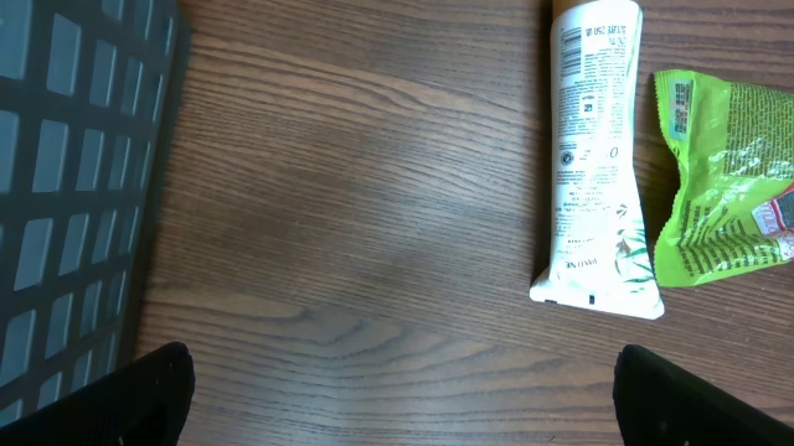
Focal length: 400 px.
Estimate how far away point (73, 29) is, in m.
0.146
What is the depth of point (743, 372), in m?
0.287
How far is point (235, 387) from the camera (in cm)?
28.0
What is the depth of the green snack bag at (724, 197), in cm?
25.6
